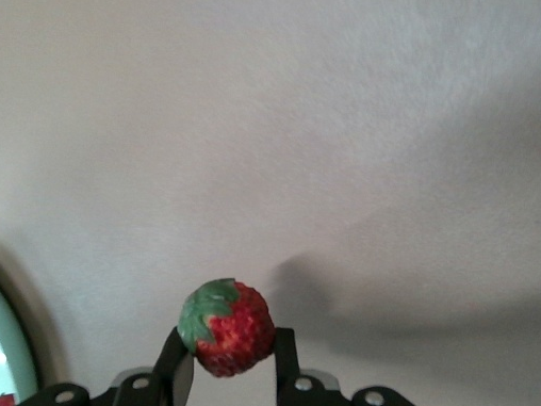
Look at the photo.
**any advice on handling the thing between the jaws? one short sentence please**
hold it with a light, steady grip so it doesn't get squashed or slip out.

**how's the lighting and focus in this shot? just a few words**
dim, soft and a bit grainy

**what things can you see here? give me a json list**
["strawberry", "black gripper jaws", "pale teal curved object", "plain light surface"]

**What depth would a depth sensor at the camera report for the small red strawberry at column 229, row 325?**
About 142 mm.

